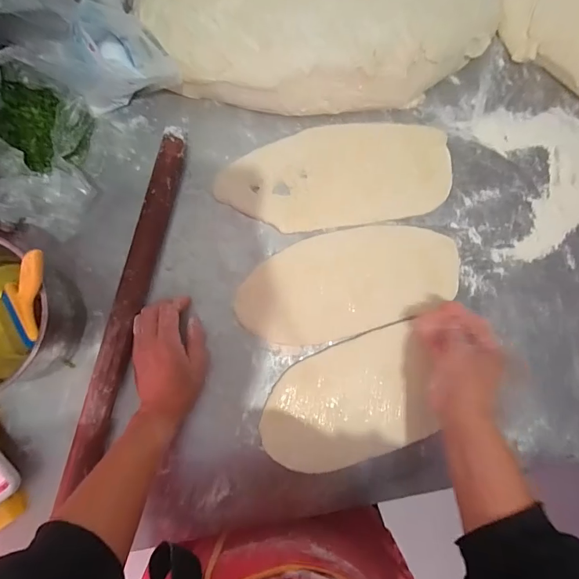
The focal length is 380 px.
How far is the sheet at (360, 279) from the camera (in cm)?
48.4
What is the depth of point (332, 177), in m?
0.487
